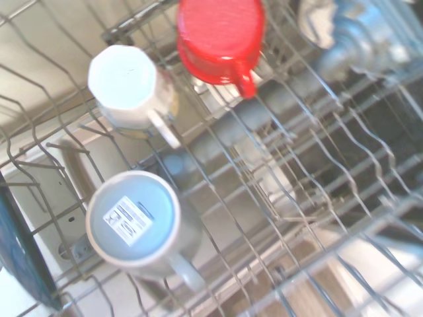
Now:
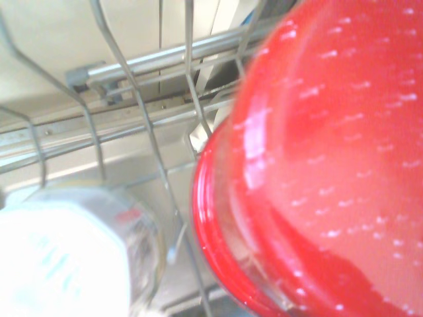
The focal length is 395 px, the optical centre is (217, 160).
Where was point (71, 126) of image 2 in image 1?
hidden
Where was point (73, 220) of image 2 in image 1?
[134, 59]
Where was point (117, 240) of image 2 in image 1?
[153, 65]
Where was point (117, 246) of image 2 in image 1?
[154, 67]
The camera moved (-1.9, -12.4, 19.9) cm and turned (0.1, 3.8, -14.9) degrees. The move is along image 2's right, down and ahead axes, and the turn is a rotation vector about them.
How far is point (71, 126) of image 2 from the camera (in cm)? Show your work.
Match in image 1: hidden, so can't triangulate
Depth ≈ 54.2 cm
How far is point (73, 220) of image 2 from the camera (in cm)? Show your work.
Match in image 1: (134, 59)
Lens distortion: small
Corrected for the turn = (134, 59) rotated by (-0.1, -3.8, 14.9) degrees = (136, 37)
Disparity in y = 37 - 220 = -183 px
Pixels from centre = 37 - 160 = -123 px
Depth = (focal length * move down - pixels from centre * move ahead) / disparity = (395 * (-12.4) - (-123) * 19.9) / (-183) = (-4898 - (-2447.7)) / (-183) = -2450.3 / (-183) = 13.4 cm
